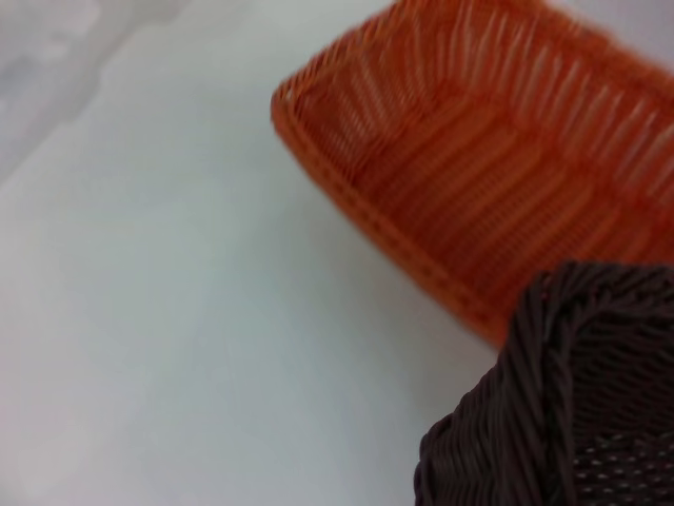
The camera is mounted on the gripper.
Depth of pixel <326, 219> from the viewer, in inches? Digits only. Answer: 18.8
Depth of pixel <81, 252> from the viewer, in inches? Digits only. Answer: 18.7
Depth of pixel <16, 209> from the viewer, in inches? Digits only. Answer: 19.6
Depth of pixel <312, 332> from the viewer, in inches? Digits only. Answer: 17.1
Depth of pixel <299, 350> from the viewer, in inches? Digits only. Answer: 16.8
